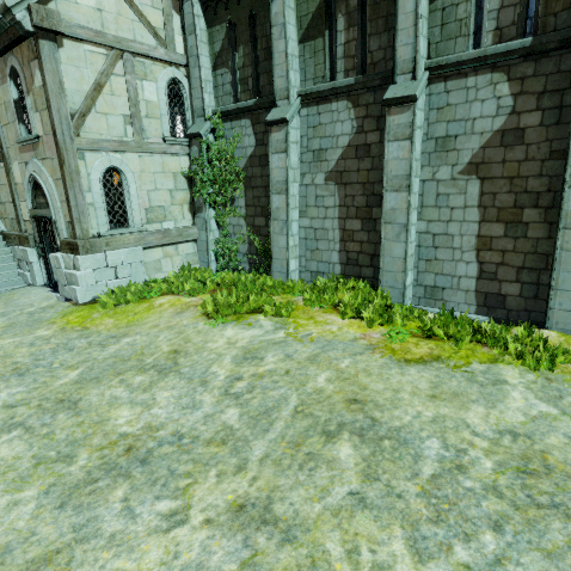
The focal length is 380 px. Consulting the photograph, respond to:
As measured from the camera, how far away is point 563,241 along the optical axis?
692cm

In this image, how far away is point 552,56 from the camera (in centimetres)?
704

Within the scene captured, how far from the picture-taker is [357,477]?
12.5 ft

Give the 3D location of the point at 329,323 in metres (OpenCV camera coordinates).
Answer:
(0.95, 0.80, 8.08)

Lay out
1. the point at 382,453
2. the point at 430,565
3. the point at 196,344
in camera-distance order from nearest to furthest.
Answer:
the point at 430,565 → the point at 382,453 → the point at 196,344

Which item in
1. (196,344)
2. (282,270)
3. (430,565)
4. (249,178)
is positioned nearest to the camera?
(430,565)

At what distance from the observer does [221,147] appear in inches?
513

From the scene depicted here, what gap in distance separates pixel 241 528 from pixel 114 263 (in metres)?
9.90

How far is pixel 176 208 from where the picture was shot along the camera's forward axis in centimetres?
1360

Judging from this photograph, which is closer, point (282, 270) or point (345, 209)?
point (345, 209)

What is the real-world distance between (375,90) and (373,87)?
99 mm

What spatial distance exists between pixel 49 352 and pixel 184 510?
6.11m

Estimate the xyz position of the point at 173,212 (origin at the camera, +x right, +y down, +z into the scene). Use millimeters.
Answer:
(-3809, -2539, 13544)

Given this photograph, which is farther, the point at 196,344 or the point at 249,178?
the point at 249,178

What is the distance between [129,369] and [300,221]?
6.41 meters

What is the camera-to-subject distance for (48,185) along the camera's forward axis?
11781 millimetres

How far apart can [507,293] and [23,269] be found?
50.0ft

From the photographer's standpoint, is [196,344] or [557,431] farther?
[196,344]

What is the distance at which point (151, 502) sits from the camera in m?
4.13

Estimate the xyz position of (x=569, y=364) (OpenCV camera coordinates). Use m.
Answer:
(4.60, 1.28, 5.86)

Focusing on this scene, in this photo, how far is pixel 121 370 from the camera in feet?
24.2

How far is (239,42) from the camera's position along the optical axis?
1203 cm

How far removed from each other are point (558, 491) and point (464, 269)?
5.94m
